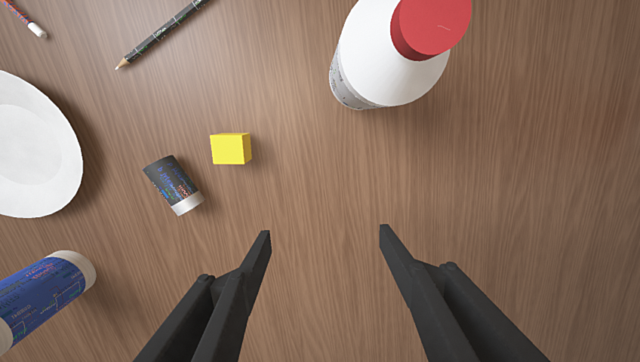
Measured from the camera, the battery seen at (173, 184) sits behind the bottle seen at (380, 59) by 0.13 m.
Measured from the camera, the block seen at (231, 148) is 0.24 m away.
From where the picture was taken, the plate seen at (35, 152) is about 0.27 m away.
In camera coordinates, the pencil seen at (161, 32) has a depth of 0.23 m.
Out of point (81, 29) and point (448, 260), closest to the camera is point (81, 29).
The image puts point (524, 200) at a depth of 0.30 m.
